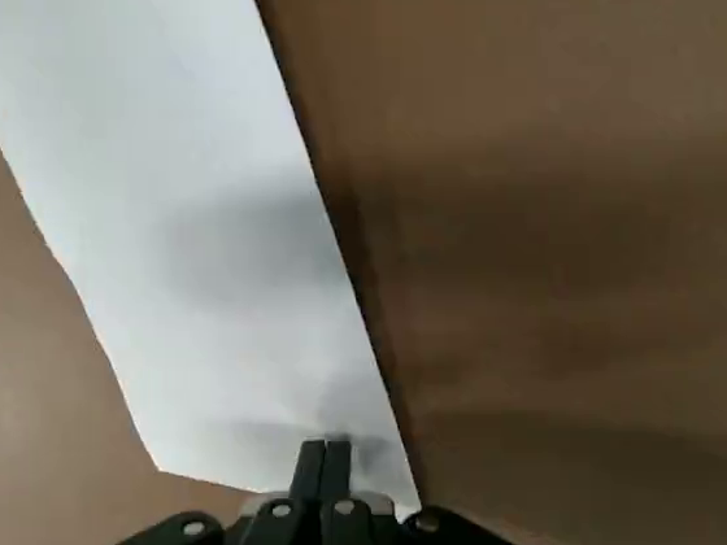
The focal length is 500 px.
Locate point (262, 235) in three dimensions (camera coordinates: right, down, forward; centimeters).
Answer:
(-2.9, -1.1, 14.4)

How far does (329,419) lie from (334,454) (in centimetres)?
1.8

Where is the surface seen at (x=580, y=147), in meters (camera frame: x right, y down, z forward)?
(0.043, -0.025, 0.101)

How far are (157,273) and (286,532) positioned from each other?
107 millimetres

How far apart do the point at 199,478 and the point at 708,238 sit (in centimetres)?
19.2

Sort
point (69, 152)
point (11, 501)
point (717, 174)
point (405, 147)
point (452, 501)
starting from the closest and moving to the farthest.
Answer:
point (717, 174), point (405, 147), point (452, 501), point (69, 152), point (11, 501)

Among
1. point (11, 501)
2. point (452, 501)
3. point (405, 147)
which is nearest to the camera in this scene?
point (405, 147)

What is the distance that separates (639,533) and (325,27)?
14.2 cm

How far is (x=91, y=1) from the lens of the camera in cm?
14.9

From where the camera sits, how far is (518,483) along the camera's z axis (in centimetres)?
12.9

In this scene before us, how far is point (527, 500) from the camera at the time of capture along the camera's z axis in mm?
129

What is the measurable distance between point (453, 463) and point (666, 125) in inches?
3.83

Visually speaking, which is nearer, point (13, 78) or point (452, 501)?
point (452, 501)

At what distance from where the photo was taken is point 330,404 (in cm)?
15.2

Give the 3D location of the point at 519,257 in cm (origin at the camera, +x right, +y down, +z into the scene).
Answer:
(3.5, -0.3, 11.3)

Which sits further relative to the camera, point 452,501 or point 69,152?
point 69,152

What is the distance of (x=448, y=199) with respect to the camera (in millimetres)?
118

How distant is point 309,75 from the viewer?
12.9cm

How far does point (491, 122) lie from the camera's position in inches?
4.29

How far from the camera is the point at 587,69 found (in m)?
0.097

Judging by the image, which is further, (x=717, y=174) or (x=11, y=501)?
(x=11, y=501)

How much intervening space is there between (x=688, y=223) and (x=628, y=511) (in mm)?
69

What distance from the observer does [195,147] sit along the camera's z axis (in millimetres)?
146
